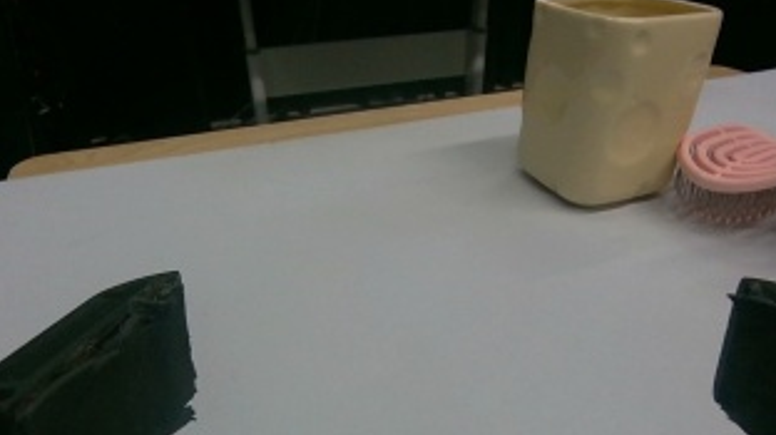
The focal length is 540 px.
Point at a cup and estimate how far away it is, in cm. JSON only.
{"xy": [620, 50], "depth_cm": 27.6}
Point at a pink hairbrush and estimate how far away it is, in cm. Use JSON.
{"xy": [744, 170], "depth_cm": 29.5}
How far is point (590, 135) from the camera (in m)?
0.306
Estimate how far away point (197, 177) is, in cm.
37.3
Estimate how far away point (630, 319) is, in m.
0.253
